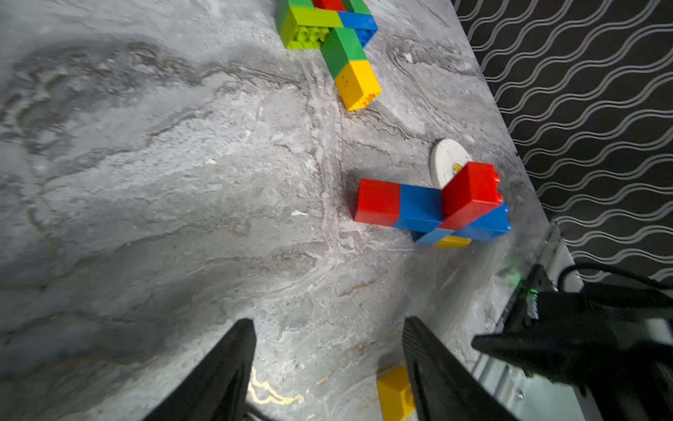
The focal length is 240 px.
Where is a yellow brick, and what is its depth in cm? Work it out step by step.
Location: (356, 81)
Edges: (339, 92), (375, 76)
Size in the image = √((375 − 339)² + (92 − 76)²) = 39 px
True size ≈ 4.3 cm
Depth = focal length × true size / size in the image = 240 × 4.3 / 39 = 26.5 cm
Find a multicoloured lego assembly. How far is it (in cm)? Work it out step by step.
Location: (459, 214)
Edges: (356, 221), (502, 198)
Size in the image = √((502 − 356)² + (221 − 198)²) = 148 px
True size ≈ 12.1 cm
Depth = focal length × true size / size in the image = 240 × 12.1 / 148 = 19.6 cm
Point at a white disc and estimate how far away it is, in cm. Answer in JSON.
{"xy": [449, 156], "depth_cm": 36.1}
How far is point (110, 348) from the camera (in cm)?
12.9
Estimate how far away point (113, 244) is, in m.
0.14
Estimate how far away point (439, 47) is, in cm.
46.8
